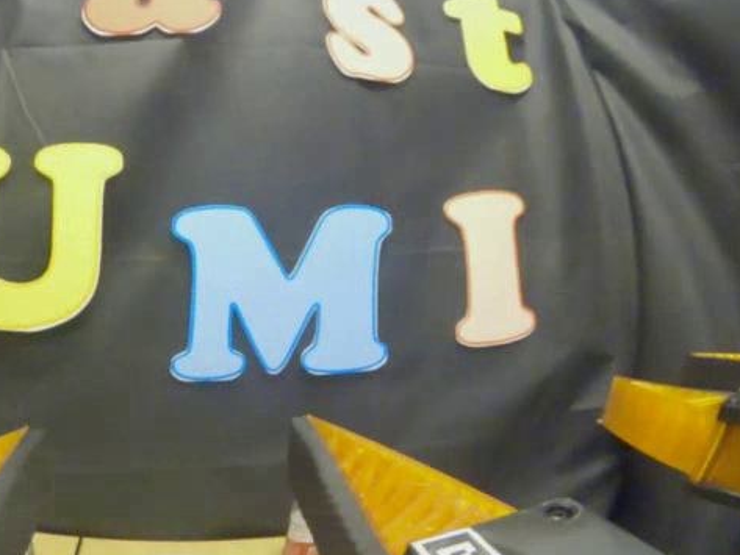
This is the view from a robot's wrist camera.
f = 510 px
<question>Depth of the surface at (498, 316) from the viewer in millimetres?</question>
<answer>711</answer>
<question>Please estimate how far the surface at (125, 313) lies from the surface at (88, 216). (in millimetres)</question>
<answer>140</answer>
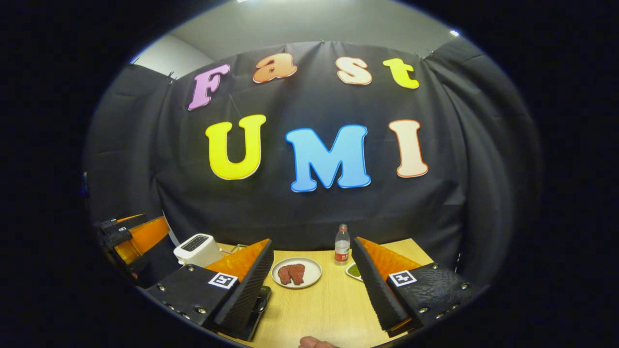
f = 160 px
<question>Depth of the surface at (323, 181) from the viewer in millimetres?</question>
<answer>658</answer>
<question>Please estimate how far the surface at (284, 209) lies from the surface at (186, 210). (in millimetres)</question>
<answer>557</answer>
